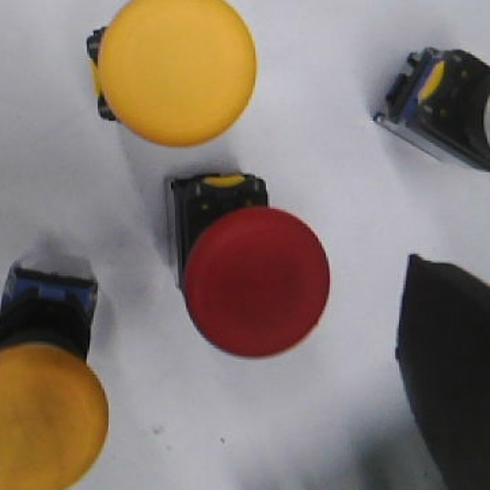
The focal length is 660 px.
What's the actual width across the yellow cap at (178, 49)?
(A) 6.7 centimetres (B) 3.8 centimetres
Answer: B
width check, the red-capped button at (257, 280) vs 5 centimetres: is it wider
(A) Yes (B) No
Answer: B
Range to the yellow button at (35, 436)?
(A) 16.3 centimetres (B) 8.7 centimetres
Answer: A
how far is it the yellow button at (35, 436) to the yellow cap at (178, 49)
(A) 10.0 centimetres (B) 2.6 centimetres (C) 5.1 centimetres
Answer: A
